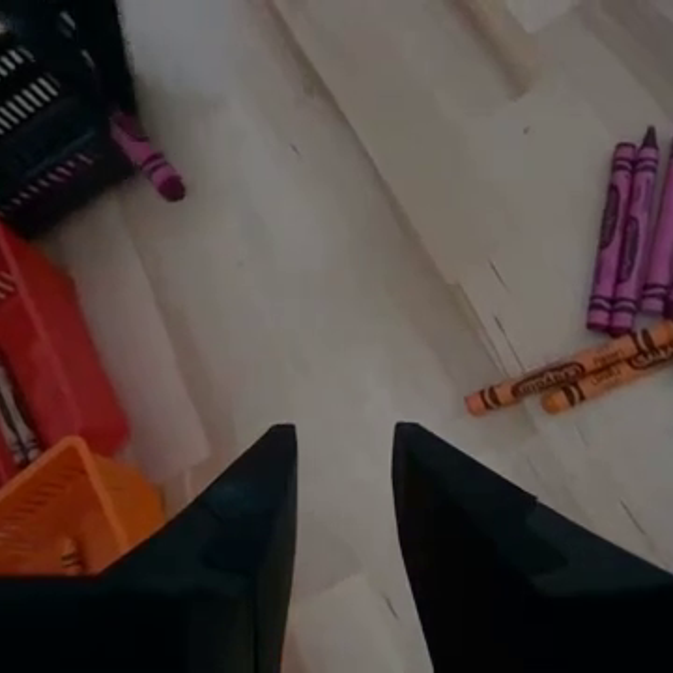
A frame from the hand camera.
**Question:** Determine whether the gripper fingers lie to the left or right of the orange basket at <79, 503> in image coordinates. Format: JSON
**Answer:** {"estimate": "right"}

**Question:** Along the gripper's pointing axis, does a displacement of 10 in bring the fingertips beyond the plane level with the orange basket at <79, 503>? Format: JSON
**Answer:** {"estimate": true}

